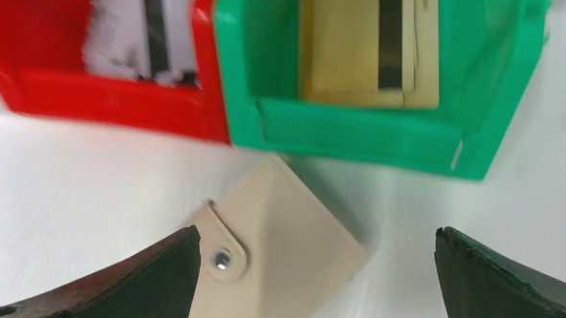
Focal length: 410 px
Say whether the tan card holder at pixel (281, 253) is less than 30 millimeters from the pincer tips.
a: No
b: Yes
a
